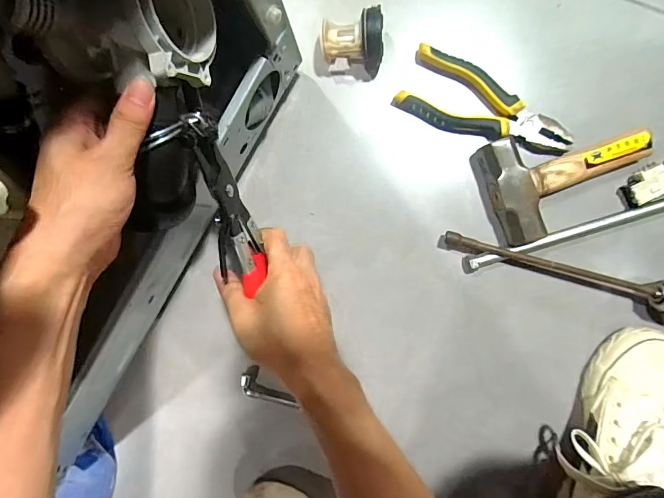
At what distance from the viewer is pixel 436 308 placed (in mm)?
465

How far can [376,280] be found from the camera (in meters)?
0.463

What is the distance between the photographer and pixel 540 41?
435 millimetres

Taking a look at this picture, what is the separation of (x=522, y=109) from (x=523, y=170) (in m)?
0.070

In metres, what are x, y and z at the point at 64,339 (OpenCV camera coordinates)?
(-0.152, 0.052, 0.225)

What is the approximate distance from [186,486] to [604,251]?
0.569 meters

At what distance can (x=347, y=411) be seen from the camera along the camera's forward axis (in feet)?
0.884

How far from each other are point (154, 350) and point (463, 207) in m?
0.401

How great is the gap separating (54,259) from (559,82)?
49.4 cm

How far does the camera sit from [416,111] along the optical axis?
0.435 metres

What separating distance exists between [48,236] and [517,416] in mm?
490

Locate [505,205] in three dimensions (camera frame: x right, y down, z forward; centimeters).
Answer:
(18.2, -4.6, 41.4)

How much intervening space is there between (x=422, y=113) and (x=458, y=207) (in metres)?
0.111

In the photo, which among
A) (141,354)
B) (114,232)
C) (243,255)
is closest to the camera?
(114,232)

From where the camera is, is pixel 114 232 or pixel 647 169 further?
pixel 647 169

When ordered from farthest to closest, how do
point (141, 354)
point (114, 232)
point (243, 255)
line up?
1. point (141, 354)
2. point (243, 255)
3. point (114, 232)

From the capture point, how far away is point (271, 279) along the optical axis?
315 millimetres

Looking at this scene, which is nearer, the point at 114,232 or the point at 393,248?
the point at 114,232

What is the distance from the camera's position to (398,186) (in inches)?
17.77

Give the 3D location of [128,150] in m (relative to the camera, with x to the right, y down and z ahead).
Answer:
(-0.124, -0.060, 0.241)

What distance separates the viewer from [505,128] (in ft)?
1.396

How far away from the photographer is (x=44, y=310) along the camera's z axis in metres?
0.216

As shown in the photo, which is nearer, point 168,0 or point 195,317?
point 168,0
